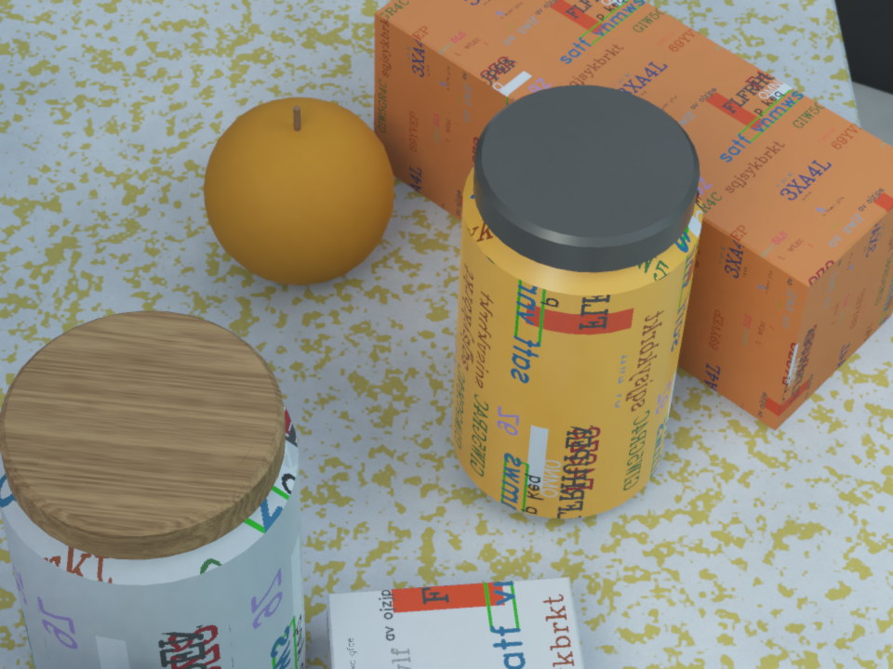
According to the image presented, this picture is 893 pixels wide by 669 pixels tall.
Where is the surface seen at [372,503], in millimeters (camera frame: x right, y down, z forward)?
(-25, 57, 752)

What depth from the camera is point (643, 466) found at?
0.74 meters

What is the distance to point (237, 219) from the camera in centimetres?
77.4

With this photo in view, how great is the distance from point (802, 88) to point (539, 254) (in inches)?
10.73

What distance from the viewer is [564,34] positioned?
0.79 metres

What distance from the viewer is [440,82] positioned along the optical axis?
31.13 inches

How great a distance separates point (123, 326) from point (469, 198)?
117 millimetres

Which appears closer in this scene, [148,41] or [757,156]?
[757,156]

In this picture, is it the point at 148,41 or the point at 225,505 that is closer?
the point at 225,505

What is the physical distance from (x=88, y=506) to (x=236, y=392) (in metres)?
0.05

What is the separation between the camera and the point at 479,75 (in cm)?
77.3

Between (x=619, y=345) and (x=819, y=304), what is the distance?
9.3cm

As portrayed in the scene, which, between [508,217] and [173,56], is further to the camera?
[173,56]

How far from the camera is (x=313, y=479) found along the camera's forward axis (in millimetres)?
757

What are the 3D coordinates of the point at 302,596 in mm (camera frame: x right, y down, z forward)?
(-43, 79, 674)

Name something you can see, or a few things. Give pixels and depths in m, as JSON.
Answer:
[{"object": "box", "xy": [750, 134], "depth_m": 0.759}]

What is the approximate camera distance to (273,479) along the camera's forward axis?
60.6cm

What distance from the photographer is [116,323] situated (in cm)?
62.6
